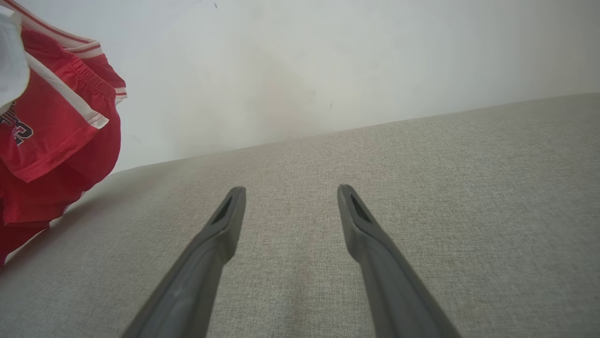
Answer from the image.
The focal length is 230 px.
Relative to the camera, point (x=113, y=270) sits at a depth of 220 millimetres.
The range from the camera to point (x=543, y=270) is 127 millimetres.
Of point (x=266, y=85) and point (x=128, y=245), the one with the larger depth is point (x=266, y=85).
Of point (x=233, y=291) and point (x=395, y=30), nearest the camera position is point (x=233, y=291).
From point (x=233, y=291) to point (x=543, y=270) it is 201 millimetres.
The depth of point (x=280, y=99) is 503 millimetres.
